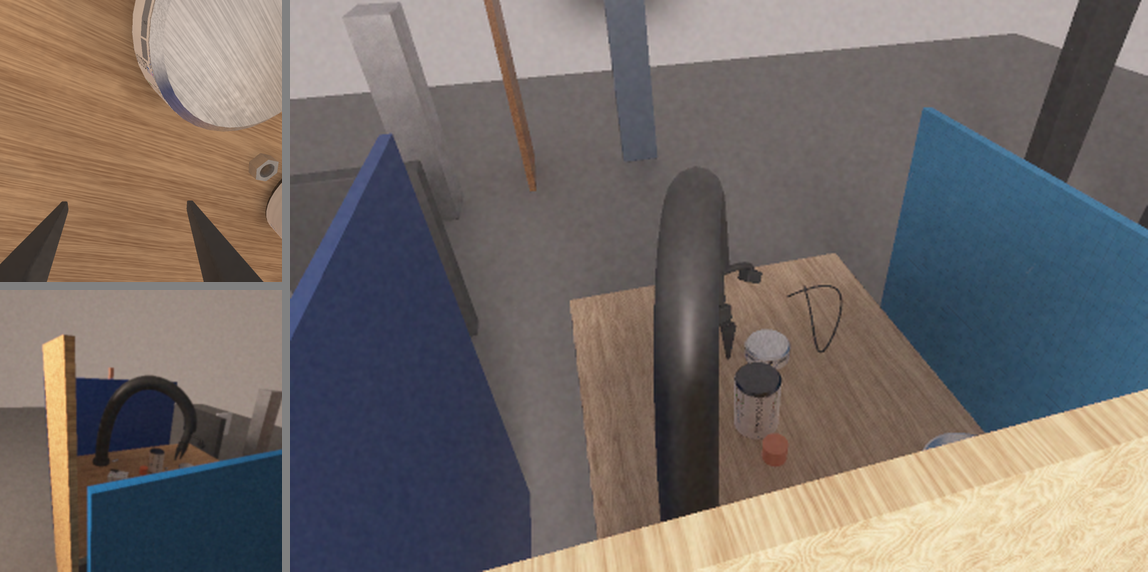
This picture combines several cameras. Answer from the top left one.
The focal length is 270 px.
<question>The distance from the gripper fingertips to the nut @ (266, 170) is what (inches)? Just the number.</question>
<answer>4</answer>
